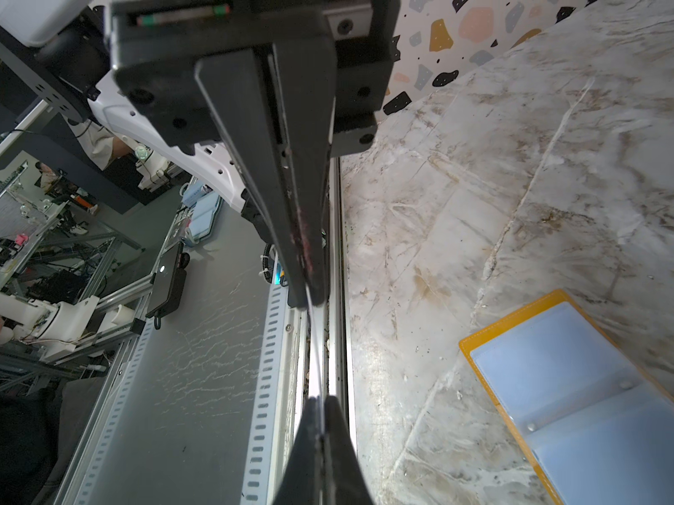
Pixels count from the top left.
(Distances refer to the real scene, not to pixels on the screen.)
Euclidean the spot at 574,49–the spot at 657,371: 16 inches.
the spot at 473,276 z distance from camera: 13 inches.
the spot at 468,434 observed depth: 10 inches.
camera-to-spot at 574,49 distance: 16 inches.
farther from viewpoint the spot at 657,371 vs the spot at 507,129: The spot at 507,129.
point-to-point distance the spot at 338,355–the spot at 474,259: 8 inches.
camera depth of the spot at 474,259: 13 inches.
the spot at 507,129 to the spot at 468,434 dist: 14 inches.
